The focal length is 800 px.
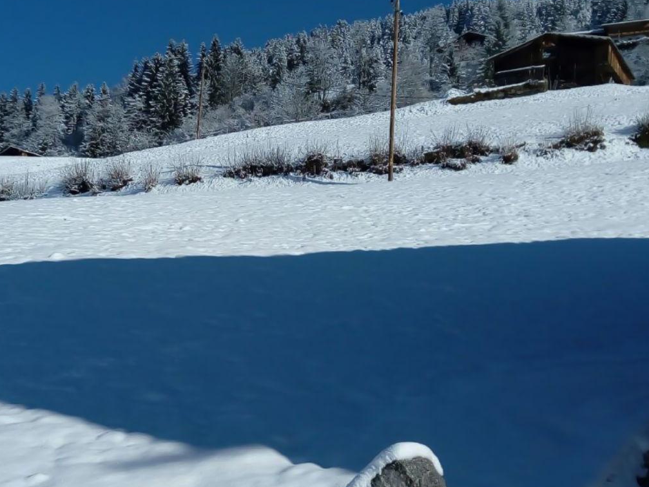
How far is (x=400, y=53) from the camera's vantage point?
75524mm

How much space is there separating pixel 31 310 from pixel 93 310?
72cm

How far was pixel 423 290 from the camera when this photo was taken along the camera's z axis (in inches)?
364

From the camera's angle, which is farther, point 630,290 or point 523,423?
point 630,290

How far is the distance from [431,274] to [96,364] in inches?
185

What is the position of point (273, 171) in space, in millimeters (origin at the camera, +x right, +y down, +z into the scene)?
(-1699, -2328, 26402)

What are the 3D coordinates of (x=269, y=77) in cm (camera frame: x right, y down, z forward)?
(-551, -1600, 7892)

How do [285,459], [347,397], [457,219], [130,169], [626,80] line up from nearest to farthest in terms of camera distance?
1. [285,459]
2. [347,397]
3. [457,219]
4. [130,169]
5. [626,80]

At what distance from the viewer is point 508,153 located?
25.3 metres

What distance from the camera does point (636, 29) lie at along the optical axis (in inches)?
2497

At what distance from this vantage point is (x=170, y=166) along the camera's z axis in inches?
1138

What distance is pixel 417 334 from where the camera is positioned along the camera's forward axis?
7620 mm

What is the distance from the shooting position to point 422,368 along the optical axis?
664 cm

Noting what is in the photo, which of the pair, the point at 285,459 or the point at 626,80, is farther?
the point at 626,80

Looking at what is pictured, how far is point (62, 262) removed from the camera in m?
11.0

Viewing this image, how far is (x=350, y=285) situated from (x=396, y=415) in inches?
157

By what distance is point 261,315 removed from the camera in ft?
27.3

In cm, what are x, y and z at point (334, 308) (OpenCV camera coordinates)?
(10, 69, 852)

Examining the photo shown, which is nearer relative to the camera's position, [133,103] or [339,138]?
[339,138]

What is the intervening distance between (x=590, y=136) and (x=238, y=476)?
2302cm

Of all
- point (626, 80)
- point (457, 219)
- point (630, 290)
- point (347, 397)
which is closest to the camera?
point (347, 397)

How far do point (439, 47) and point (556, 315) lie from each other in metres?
72.5

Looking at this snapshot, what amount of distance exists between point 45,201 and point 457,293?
13.2 m
